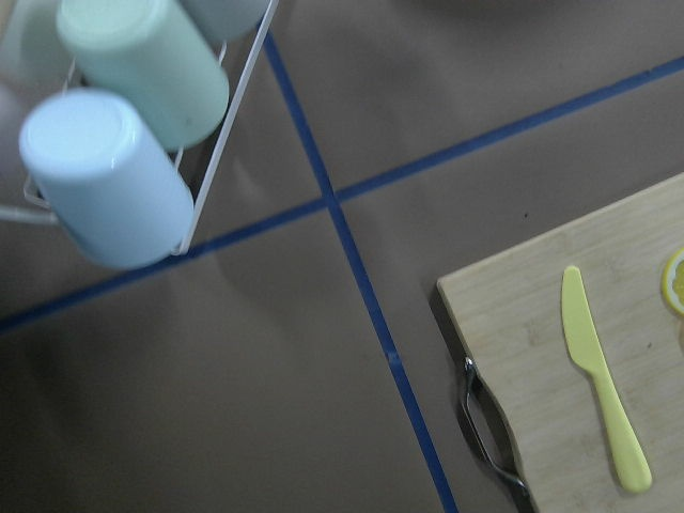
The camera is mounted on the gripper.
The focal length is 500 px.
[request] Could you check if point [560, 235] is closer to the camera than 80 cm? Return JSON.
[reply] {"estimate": true}
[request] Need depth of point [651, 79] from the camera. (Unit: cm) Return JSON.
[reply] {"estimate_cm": 38.8}
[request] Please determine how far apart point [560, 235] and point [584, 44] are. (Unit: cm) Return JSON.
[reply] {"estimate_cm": 15.5}
